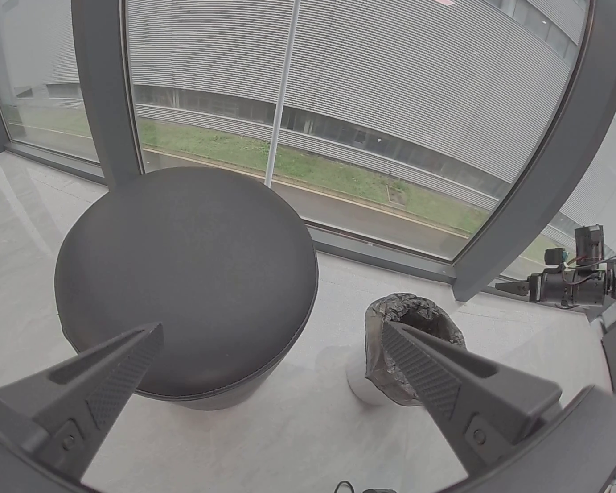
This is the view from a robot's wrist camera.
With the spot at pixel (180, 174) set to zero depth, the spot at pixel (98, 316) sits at -5.5 inches.
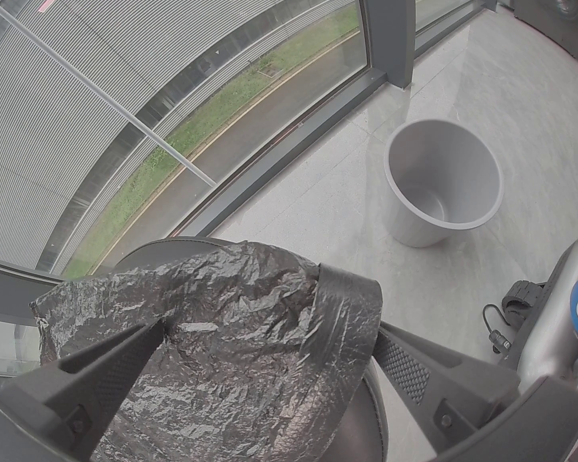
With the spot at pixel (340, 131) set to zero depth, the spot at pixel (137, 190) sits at -7.0 inches.
